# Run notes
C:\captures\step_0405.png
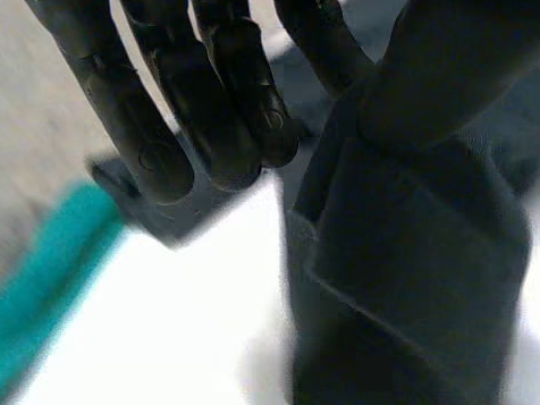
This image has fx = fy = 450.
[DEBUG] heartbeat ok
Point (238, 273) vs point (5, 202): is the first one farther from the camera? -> No.
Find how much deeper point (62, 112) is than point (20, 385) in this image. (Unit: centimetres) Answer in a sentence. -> Relative to the camera, point (62, 112) is deeper than point (20, 385) by 36.6 cm.
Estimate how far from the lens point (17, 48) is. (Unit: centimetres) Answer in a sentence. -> The camera is separated from point (17, 48) by 60.8 cm.
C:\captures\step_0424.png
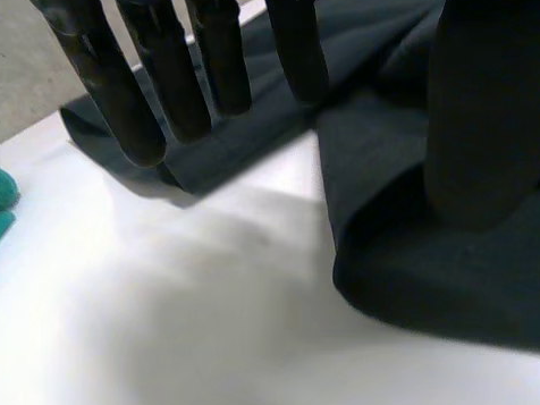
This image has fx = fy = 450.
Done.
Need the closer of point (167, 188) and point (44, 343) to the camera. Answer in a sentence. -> Weighing point (167, 188) against point (44, 343) for camera distance, the nearer is point (44, 343).
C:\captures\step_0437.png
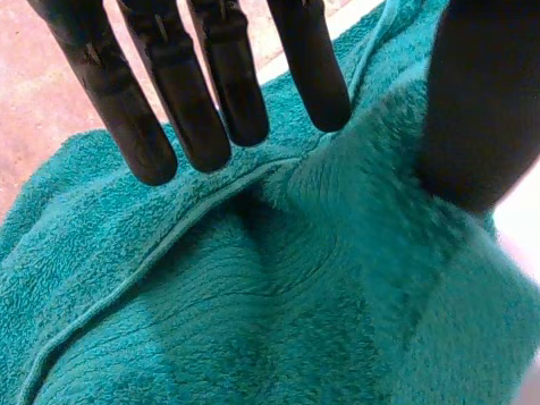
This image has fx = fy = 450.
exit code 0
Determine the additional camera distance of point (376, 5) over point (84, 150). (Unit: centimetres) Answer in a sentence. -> Relative to point (84, 150), point (376, 5) is further back by 15.4 cm.
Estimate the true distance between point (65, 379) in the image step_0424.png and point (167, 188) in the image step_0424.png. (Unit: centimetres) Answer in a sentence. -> The distance from point (65, 379) in the image step_0424.png to point (167, 188) in the image step_0424.png is 12.4 cm.
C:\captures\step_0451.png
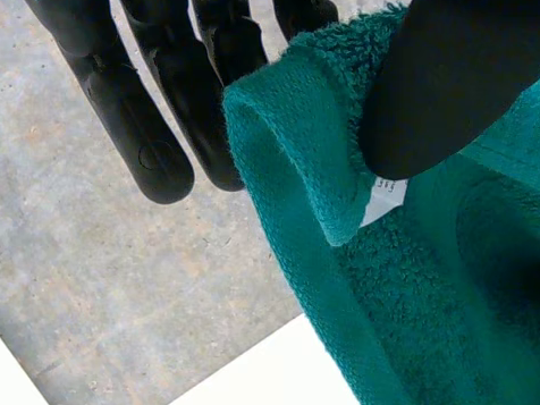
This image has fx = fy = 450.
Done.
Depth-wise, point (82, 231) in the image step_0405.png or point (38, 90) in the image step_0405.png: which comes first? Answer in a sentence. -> Comparing how far point (82, 231) in the image step_0405.png and point (38, 90) in the image step_0405.png are from the camera, the nearer is point (82, 231) in the image step_0405.png.
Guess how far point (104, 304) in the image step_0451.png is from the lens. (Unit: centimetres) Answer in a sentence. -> Point (104, 304) in the image step_0451.png appears at a camera distance of 62.3 cm.
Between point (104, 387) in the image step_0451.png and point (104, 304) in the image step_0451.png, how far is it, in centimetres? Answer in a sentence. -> Point (104, 304) in the image step_0451.png and point (104, 387) in the image step_0451.png are 11.6 cm apart.
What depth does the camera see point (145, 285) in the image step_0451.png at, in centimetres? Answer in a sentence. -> The range from the camera to point (145, 285) in the image step_0451.png is 63.1 cm.
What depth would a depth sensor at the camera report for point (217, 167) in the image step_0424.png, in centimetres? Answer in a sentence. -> Judging by eye, point (217, 167) in the image step_0424.png is 24.7 cm from the camera.
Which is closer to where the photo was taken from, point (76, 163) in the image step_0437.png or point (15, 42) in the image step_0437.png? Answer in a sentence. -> Comparing how far point (76, 163) in the image step_0437.png and point (15, 42) in the image step_0437.png are from the camera, the nearer is point (76, 163) in the image step_0437.png.
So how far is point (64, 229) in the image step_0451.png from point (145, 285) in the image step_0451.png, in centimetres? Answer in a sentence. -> A string stretched from point (64, 229) in the image step_0451.png to point (145, 285) in the image step_0451.png would measure 13.3 cm.
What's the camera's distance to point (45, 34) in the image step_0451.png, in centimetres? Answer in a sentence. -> The image puts point (45, 34) in the image step_0451.png at a depth of 59.8 cm.
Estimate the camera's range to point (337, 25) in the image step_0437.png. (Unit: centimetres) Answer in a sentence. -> The depth of point (337, 25) in the image step_0437.png is 46.3 cm.
